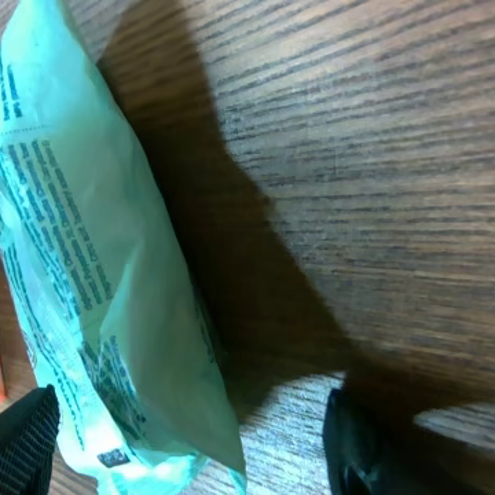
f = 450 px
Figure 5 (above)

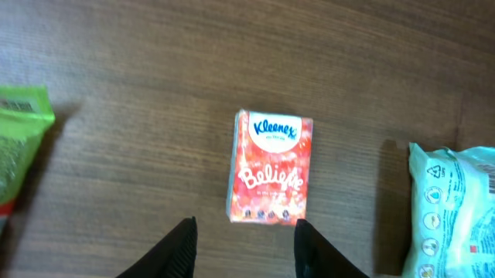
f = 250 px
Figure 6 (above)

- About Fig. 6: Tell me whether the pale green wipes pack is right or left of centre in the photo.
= right
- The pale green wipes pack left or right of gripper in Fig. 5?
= left
